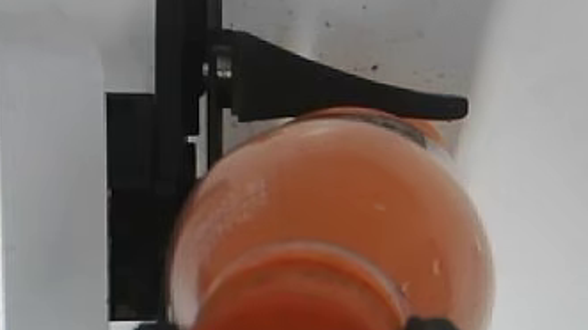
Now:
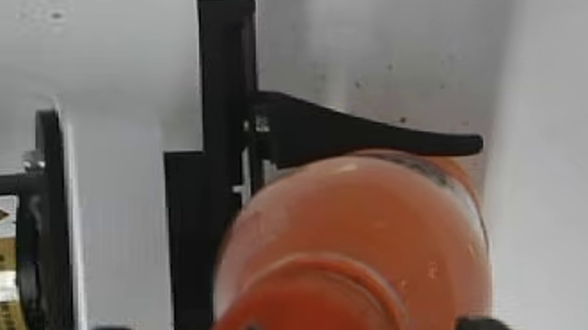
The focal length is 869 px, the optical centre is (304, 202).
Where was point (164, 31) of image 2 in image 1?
out of view
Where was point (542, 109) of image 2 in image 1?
[525, 65]
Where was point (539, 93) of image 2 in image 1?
[523, 48]
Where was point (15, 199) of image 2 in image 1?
out of view
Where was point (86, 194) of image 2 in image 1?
[10, 145]
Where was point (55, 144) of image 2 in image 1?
out of view
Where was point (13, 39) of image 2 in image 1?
out of view
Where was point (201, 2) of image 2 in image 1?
out of view
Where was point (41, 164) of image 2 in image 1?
out of view
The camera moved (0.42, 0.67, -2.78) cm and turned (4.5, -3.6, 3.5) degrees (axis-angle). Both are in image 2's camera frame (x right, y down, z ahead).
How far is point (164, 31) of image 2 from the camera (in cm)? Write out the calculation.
Same point in image 1: out of view, so can't triangulate
Depth by eye ≈ 36.7 cm
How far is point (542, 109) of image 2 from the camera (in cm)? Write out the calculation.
Same point in image 1: (525, 65)
Lens distortion: small
With the camera's turn undone = (525, 65) rotated by (-4.5, 3.6, -3.5) degrees = (575, 117)
Parallax in x = 575 - 542 = 33 px
Pixels from centre = 575 - 304 = 271 px
Depth = (focal length × move right - pixels from centre × move ahead) / parallax = (869 × 0.42 - 271 × (-2.78)) / 33 = (364.98 - (-753.38)) / 33 = 1118.36 / 33 = 33.9 cm
